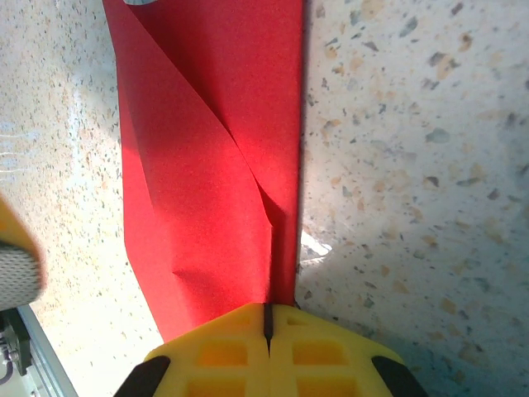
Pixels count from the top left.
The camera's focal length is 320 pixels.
Relative to the gripper, the bright red creased paper sheet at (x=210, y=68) is on the left.
The estimated depth of the bright red creased paper sheet from the camera is 89 mm.
In the wrist view, the vertical jog that puts the tool tip in line with the bright red creased paper sheet is 66 mm up.
